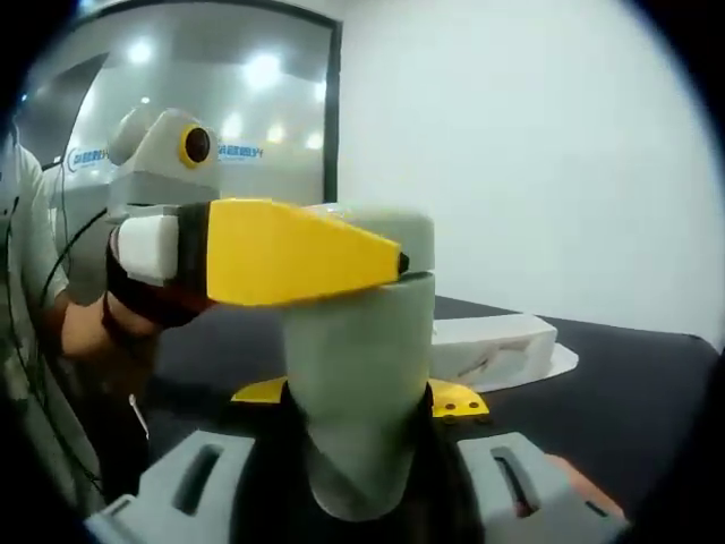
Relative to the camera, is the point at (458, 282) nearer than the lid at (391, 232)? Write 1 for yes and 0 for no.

0

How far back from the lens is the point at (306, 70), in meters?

Roughly 0.830 m

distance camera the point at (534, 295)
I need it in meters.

Roughly 0.459 m

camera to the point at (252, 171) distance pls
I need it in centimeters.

Roughly 79.1 cm

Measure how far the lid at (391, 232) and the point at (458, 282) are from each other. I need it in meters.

Roughly 0.613 m

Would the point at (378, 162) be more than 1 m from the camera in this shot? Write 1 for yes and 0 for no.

0

